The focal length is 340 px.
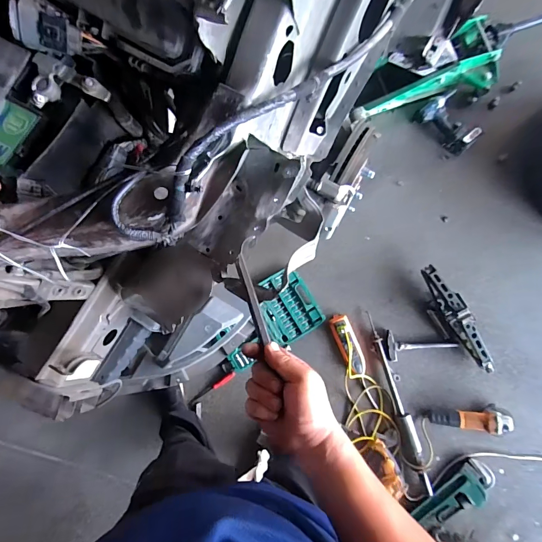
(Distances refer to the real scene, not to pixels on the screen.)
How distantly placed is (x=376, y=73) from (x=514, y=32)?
59.1cm

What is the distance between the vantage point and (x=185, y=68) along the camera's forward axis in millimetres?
343

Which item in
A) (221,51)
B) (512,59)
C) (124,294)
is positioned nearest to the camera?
(221,51)

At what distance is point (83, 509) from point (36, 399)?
986mm

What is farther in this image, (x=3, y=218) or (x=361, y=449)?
(x=361, y=449)

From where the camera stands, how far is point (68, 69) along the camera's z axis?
1.257 feet

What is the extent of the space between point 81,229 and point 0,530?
5.275 feet

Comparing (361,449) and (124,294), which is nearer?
(124,294)

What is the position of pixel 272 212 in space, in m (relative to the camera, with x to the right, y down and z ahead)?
(0.002, -0.082, 0.483)

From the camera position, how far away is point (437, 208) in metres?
1.405

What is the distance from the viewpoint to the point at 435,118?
1.422m

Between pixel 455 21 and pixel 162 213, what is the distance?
115.1cm

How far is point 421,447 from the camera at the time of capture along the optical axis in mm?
1191

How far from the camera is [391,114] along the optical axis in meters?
1.471

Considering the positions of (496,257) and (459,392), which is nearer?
(459,392)

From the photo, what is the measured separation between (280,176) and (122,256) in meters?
0.375

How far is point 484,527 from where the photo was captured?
116.6cm

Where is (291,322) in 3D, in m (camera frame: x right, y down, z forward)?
(0.078, 0.194, 1.298)

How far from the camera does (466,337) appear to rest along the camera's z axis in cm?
123.3

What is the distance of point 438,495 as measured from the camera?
3.907 ft

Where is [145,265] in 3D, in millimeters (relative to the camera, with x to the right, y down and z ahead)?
(-236, -11, 650)

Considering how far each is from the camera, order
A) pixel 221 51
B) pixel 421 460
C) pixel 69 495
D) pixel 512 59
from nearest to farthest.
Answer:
pixel 221 51 < pixel 421 460 < pixel 69 495 < pixel 512 59

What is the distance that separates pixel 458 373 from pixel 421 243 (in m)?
0.513
